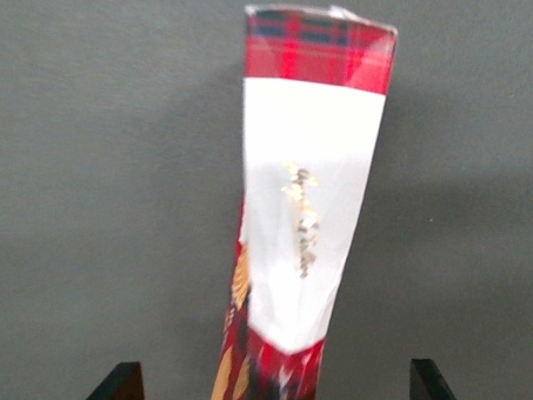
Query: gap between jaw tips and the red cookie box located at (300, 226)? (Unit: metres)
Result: ~0.065 m
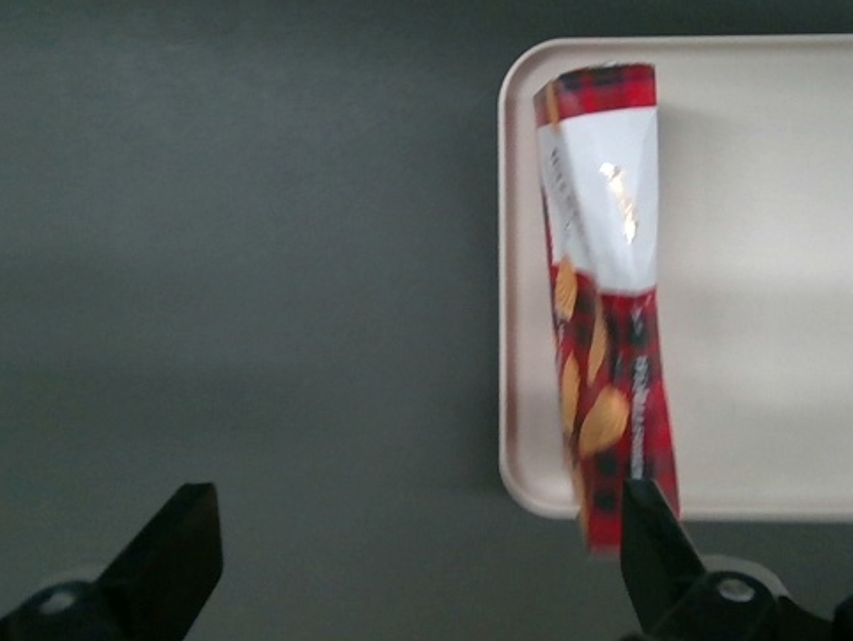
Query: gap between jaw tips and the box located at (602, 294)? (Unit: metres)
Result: ~0.139 m
